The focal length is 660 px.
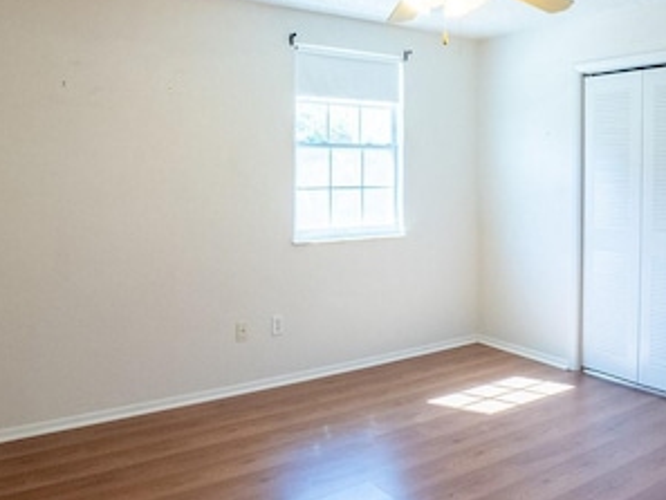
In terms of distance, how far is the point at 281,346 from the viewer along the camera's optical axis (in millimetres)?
4413

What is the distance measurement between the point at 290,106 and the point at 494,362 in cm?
234

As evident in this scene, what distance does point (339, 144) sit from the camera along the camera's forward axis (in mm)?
4551

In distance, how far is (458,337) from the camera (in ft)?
17.3

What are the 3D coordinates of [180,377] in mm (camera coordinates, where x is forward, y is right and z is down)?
(4082, -885, 734)

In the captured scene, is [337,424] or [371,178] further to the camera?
[371,178]

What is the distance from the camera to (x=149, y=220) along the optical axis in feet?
12.7

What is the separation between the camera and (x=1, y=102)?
11.2 ft

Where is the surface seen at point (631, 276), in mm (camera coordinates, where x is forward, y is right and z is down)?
(4201, 1952, 168)

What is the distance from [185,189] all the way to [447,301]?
89.1 inches

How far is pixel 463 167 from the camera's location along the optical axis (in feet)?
16.9

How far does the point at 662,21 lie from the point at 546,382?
7.93 ft

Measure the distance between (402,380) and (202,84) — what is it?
2294mm

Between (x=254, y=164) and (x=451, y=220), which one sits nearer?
(x=254, y=164)

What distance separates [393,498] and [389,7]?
284 cm

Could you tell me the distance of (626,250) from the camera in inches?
166

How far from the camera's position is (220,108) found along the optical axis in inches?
158

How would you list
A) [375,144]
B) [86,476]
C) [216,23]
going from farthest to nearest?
[375,144]
[216,23]
[86,476]

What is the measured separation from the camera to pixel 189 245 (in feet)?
13.2

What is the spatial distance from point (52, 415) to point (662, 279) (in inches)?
143

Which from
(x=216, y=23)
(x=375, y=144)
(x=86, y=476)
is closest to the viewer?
(x=86, y=476)

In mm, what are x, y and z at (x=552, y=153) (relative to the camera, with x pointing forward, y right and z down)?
(4578, 1588, -699)

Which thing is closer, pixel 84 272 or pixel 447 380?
pixel 84 272
